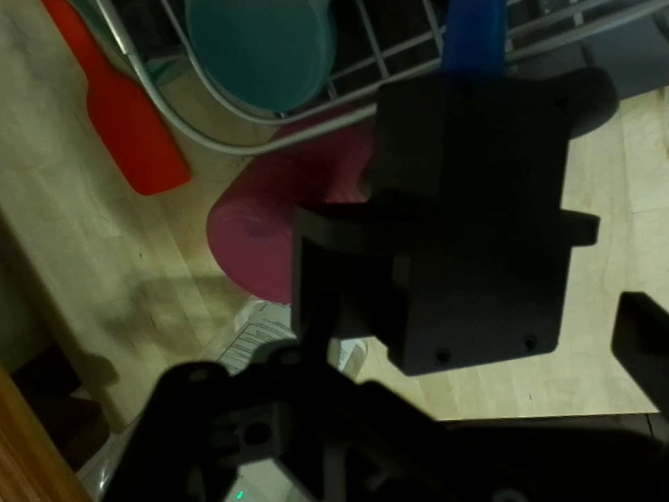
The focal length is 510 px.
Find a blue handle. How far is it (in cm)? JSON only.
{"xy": [484, 60], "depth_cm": 15.0}
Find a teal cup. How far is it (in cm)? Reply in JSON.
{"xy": [261, 40], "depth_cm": 23.6}
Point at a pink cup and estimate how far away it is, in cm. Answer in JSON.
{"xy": [308, 173], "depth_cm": 21.7}
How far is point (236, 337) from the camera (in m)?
0.321
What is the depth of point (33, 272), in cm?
46.7
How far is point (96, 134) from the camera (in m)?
0.385
